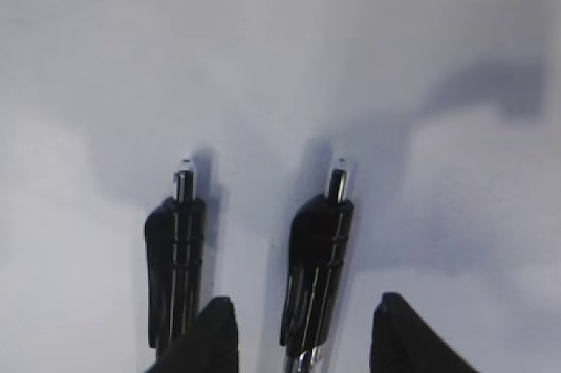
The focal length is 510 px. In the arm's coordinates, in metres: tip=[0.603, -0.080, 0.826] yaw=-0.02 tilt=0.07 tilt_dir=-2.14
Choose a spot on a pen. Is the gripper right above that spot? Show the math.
Pen: at (321, 224)
Going straight down, the gripper lands at: (302, 262)
Error right in the image ≈ 0.005 m
Error up in the image ≈ 0.011 m
Image right, in the arm's axes = (cos(yaw), sin(yaw)) = (cos(-0.02), sin(-0.02)) = (1.000, -0.020)
Image up, in the arm's axes = (-sin(yaw), cos(yaw)) = (0.020, 1.000)
Move = error right · image right + error up · image up = 0.005 · (1.000, -0.020) + 0.011 · (0.020, 1.000) = (0.005, 0.011) m
New position = tip + move = (0.603, -0.080) + (0.005, 0.011) = (0.608, -0.069) m
Distance to move = √(0.005² + 0.011²) = 0.012 m
Lined up (within 0.02 m)? 0.012 < 0.02, so yes
